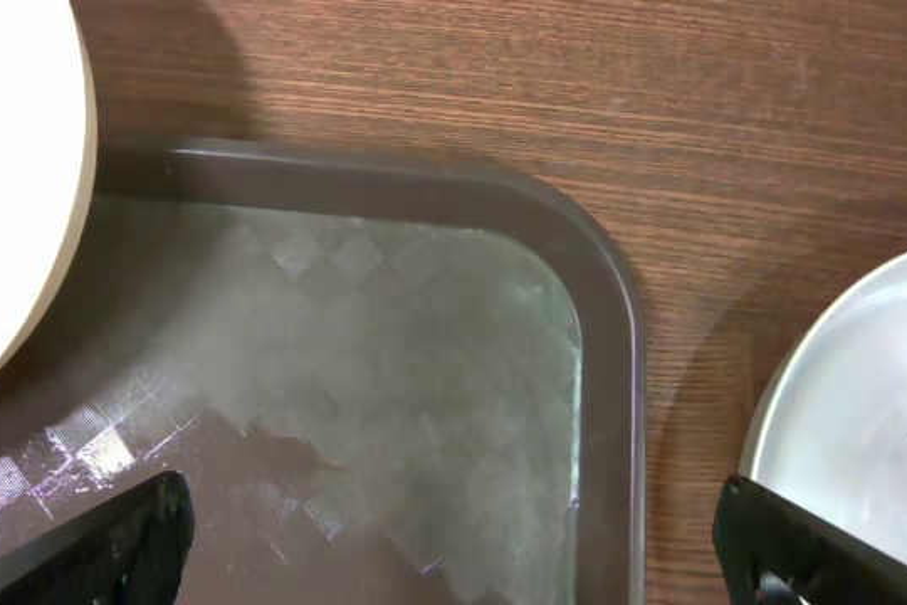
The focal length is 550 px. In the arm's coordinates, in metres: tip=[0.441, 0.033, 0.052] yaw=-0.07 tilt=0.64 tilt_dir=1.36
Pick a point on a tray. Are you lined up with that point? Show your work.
Tray: at (336, 336)
Going straight down, the gripper lands at: (430, 468)
Error right in the image ≈ -0.028 m
Error up in the image ≈ 0.036 m
Image right, in the arm's axes = (cos(yaw), sin(yaw)) = (cos(-0.07), sin(-0.07)) = (0.998, -0.070)
Image up, in the arm's axes = (-sin(yaw), cos(yaw)) = (0.070, 0.998)
Move = error right × image right + error up × image up = -0.028 × (0.998, -0.070) + 0.036 × (0.070, 0.998) = (-0.025, 0.038) m
New position = tip + move = (0.441, 0.033) + (-0.025, 0.038) = (0.416, 0.071) m
Distance to move = √((-0.025)² + 0.038²) = 0.045 m
Lined up (within 0.02 m)? 0.045 ≥ 0.02, so no
